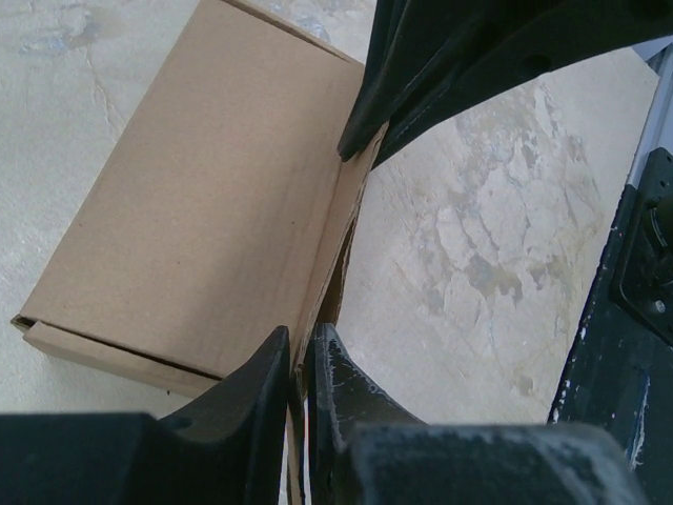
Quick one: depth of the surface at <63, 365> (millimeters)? The depth is 185 mm.
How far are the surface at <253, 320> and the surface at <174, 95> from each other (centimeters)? I'd say 10.3 cm.
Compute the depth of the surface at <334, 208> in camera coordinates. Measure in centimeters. Its depth is about 18.1 cm.
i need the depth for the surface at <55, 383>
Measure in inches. Maybe 7.2 in.
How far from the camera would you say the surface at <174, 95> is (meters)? Maybe 0.191 m.
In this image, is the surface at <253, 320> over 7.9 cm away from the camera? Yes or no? yes
